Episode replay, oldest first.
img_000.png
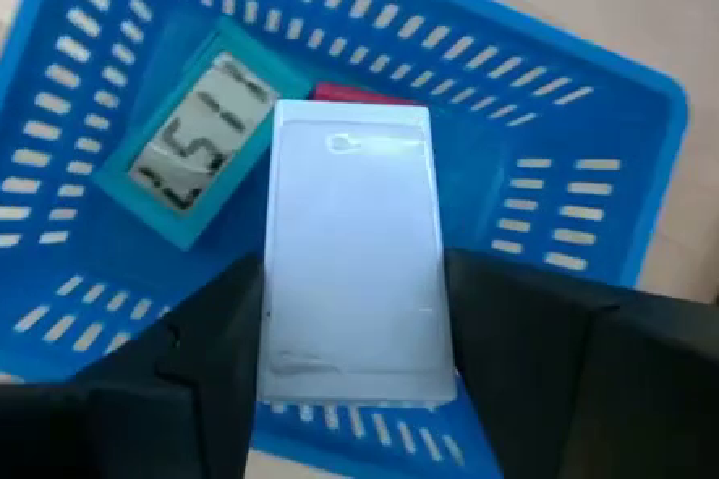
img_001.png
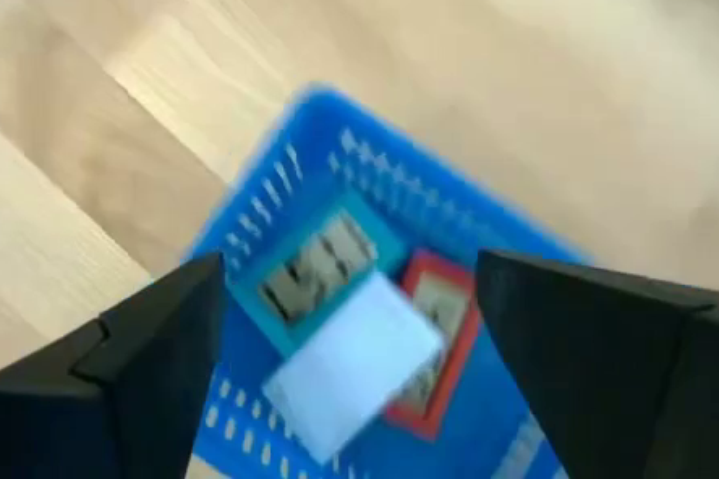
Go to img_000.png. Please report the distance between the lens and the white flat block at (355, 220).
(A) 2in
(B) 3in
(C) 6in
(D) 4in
(D)
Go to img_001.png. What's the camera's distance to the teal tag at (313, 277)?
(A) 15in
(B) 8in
(B)
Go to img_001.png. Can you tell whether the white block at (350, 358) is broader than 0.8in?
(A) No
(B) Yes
(B)
